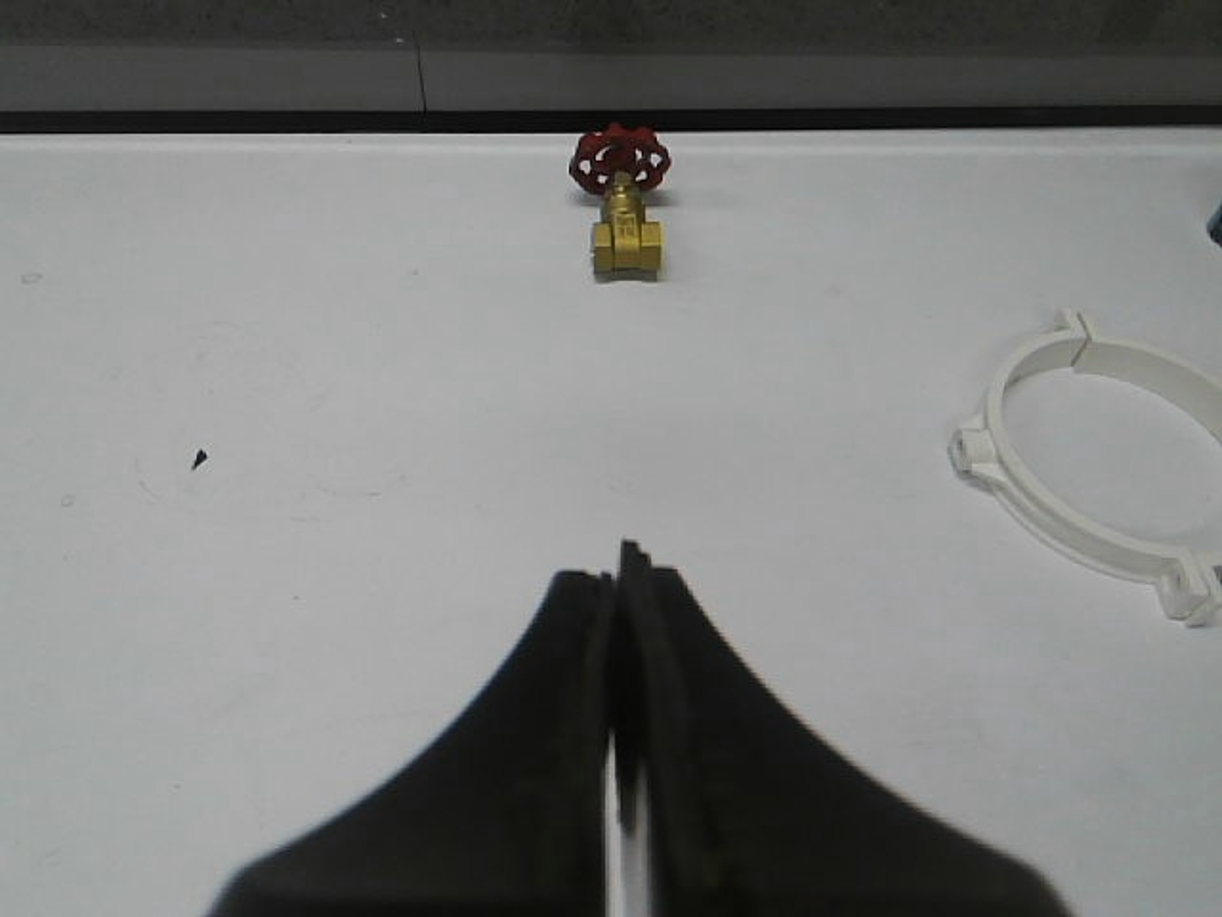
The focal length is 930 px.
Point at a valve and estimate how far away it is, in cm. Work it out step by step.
Position in the image: (617, 163)
Edge pixels: (619, 125), (619, 270)
Apparent span = 270 - 125 = 145 px
True span ≈ 7.4 cm
Distance from the camera = focal length × true span / apparent span = 930 × 7.4 / 145 = 47.5 cm
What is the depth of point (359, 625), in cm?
34.8
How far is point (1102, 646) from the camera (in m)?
0.35
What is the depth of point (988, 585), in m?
0.36
